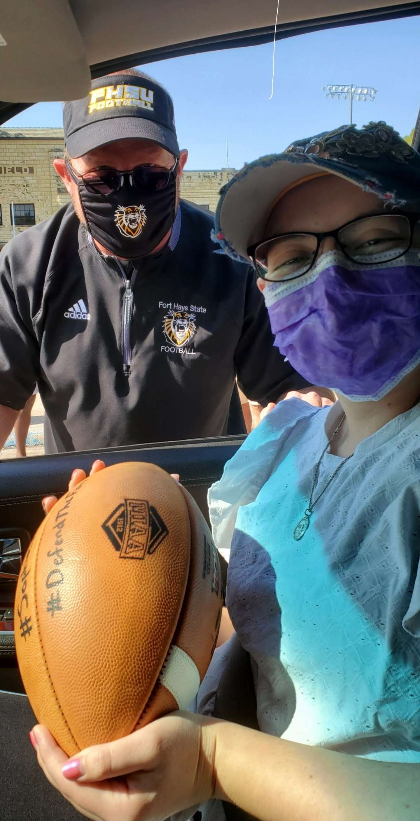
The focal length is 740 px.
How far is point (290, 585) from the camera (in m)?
0.655
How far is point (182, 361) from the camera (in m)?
1.217
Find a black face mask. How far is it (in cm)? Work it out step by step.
Position in the image: (130, 218)
Opposite edges: (86, 222), (174, 213)
Size in pixels = √((174 - 86)² + (222 - 213)²) = 88 px
Real size ≈ 13.5 cm
Depth = focal length × real size / size in pixels = 740 × 13.5 / 88 = 113.5 cm
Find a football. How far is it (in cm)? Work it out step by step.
Position in the image: (116, 605)
Opposite edges: (74, 753), (150, 465)
Size in pixels = √((150 - 74)² + (753 - 465)²) = 298 px
Real size ≈ 24.4 cm
Depth = focal length × real size / size in pixels = 740 × 24.4 / 298 = 60.6 cm
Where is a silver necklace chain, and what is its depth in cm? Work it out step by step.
Position in the image: (311, 505)
Opposite edges: (296, 541), (343, 413)
Size in pixels = √((343 - 296)² + (541 - 413)²) = 136 px
Real size ≈ 12.7 cm
Depth = focal length × real size / size in pixels = 740 × 12.7 / 136 = 69.1 cm
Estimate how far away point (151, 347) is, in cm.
120.0
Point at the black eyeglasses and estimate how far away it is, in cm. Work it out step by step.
Position in the image: (118, 178)
Opposite edges: (72, 179), (175, 172)
Size in pixels = √((175 - 72)² + (179 - 172)²) = 103 px
Real size ≈ 15.4 cm
Depth = focal length × real size / size in pixels = 740 × 15.4 / 103 = 110.6 cm
